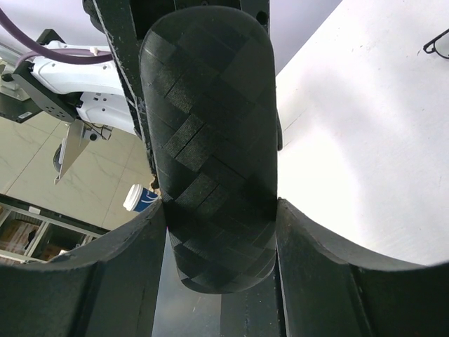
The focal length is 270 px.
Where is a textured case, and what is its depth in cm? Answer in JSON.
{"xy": [208, 59], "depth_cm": 10.9}
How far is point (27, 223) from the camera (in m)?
2.287
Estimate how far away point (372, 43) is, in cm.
41.1
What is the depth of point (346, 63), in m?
0.444
